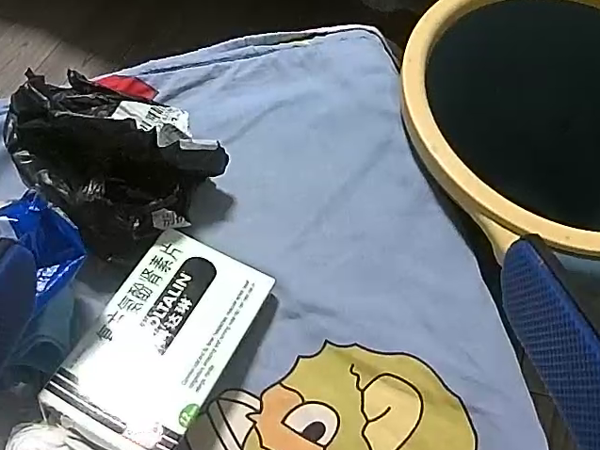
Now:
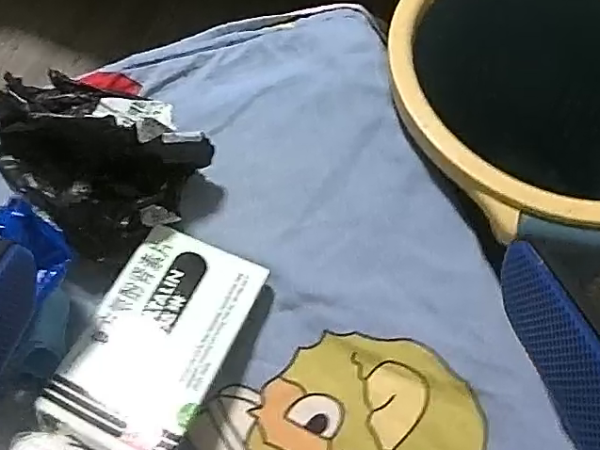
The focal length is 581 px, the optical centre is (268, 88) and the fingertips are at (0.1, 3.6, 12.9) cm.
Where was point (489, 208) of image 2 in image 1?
[490, 231]
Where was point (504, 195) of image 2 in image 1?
[505, 219]
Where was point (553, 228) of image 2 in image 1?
[551, 255]
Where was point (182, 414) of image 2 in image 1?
[183, 414]
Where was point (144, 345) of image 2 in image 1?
[149, 346]
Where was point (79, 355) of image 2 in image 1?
[85, 351]
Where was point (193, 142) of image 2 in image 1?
[208, 150]
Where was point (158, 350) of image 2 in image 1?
[163, 351]
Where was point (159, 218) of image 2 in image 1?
[170, 222]
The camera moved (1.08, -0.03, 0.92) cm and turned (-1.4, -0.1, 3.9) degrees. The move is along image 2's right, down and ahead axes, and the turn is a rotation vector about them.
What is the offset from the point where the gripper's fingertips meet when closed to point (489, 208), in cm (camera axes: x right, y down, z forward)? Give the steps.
Same point in image 1: (490, 231)
Lens distortion: too large to triangulate
Estimated depth ≈ 29.9 cm
Right of the camera ≈ 12.2 cm
Down from the camera ≈ 6.6 cm
From the fingertips = (right, down, depth) - fingertips = (12.2, 6.6, 29.9) - (0.1, 3.6, 12.9) = (12.1, 3.0, 17.0) cm
Between the fingers? no
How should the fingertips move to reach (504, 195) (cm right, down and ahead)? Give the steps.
Same point in image 1: (505, 219)
Lens distortion: too large to triangulate
Estimated depth ≈ 29.3 cm
Right of the camera ≈ 12.8 cm
Down from the camera ≈ 5.8 cm
From the fingertips = (right, down, depth) - fingertips = (12.8, 5.8, 29.3) - (0.1, 3.6, 12.9) = (12.7, 2.2, 16.4) cm
Between the fingers? no
